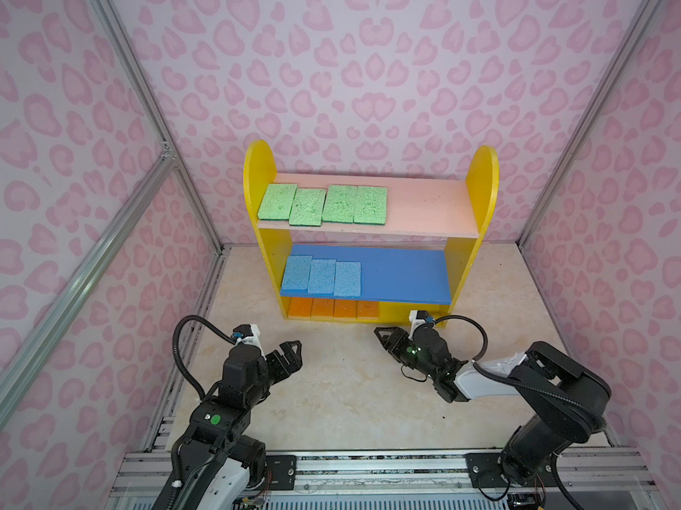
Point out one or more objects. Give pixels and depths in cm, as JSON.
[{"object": "green sponge", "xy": [306, 211], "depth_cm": 70.8}, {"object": "green sponge", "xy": [340, 201], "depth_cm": 72.6}, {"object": "green sponge", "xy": [277, 204], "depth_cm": 71.8}, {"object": "left aluminium frame bars", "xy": [170, 152], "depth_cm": 92.5}, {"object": "yellow shelf with coloured boards", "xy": [301, 283], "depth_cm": 91.9}, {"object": "right aluminium frame bar", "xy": [647, 11], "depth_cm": 70.0}]
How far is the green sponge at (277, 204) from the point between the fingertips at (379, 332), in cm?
44.1
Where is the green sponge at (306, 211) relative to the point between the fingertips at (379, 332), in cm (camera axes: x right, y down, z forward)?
-17.7, -30.6, -18.5
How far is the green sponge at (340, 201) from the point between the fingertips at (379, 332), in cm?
38.5
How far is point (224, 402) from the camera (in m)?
0.570
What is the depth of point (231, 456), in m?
0.639
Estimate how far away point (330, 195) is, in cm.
74.4
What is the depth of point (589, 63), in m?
0.801
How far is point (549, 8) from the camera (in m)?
0.726
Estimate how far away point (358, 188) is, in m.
0.758
